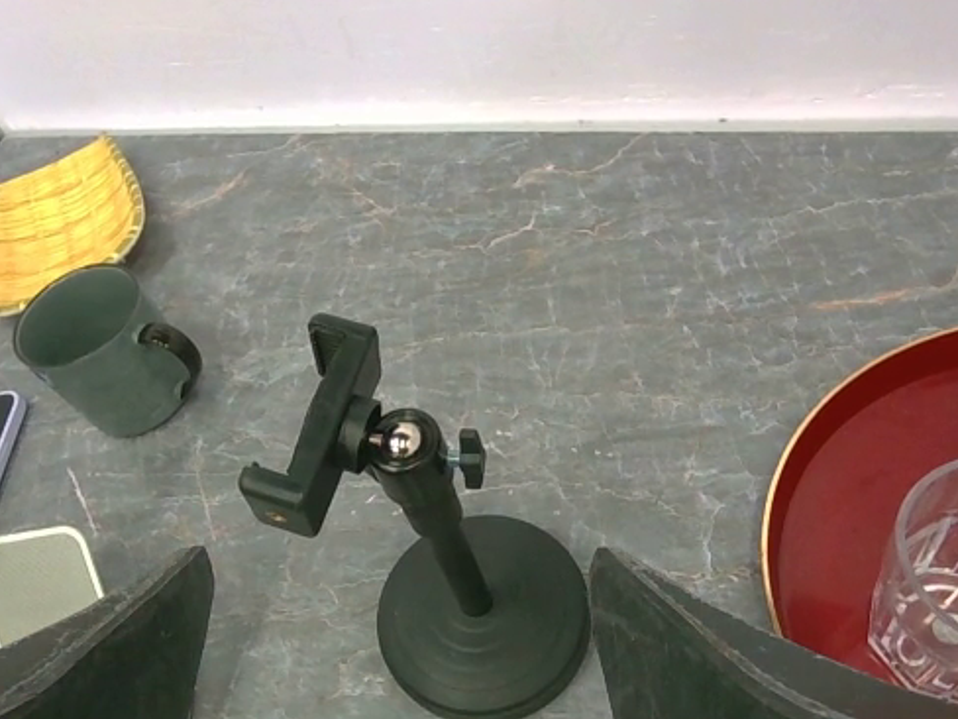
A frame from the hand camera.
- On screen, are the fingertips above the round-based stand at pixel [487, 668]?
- Yes.
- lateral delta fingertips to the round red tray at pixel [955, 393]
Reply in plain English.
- With respect to the gripper tips, the lateral displacement of the round red tray is 295 mm to the right.
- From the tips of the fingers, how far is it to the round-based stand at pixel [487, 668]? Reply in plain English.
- The distance from the fingertips to the round-based stand at pixel [487, 668] is 244 mm.
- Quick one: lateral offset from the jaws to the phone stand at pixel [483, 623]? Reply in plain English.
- Seen from the wrist camera, the phone stand at pixel [483, 623] is offset from the fingertips by 41 mm to the right.
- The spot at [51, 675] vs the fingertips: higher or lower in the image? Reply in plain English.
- The spot at [51, 675] is lower in the image.
